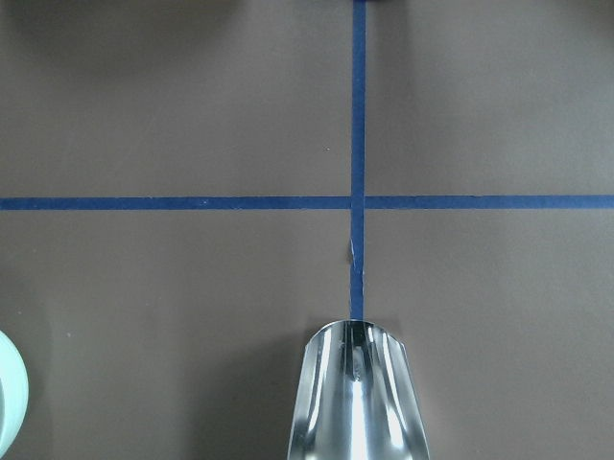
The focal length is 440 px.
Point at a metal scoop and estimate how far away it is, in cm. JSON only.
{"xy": [357, 412], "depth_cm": 31.4}
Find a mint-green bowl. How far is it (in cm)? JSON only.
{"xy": [13, 378], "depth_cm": 32.9}
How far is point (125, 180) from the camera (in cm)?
35.3
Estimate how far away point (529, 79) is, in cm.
33.8
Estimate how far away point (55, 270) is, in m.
0.354
